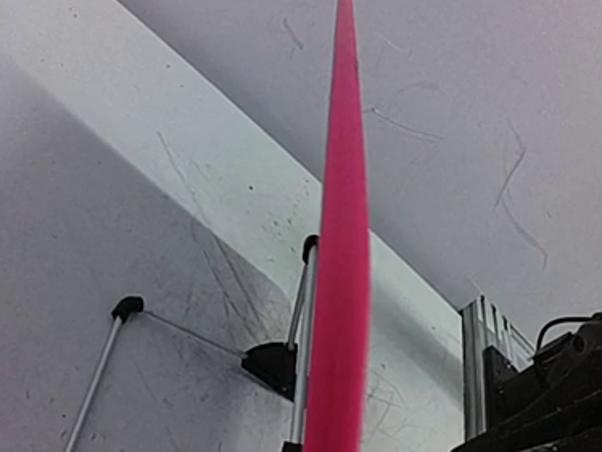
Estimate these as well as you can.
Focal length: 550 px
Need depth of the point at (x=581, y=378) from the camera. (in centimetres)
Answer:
19.2 cm
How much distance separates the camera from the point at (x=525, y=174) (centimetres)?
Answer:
66.9 cm
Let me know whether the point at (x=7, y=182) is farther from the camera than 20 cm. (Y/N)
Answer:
Y
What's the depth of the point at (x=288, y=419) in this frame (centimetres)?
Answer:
39.5 cm
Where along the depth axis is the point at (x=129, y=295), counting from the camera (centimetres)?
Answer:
37.1 cm
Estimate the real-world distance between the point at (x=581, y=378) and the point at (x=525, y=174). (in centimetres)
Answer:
52.6 cm
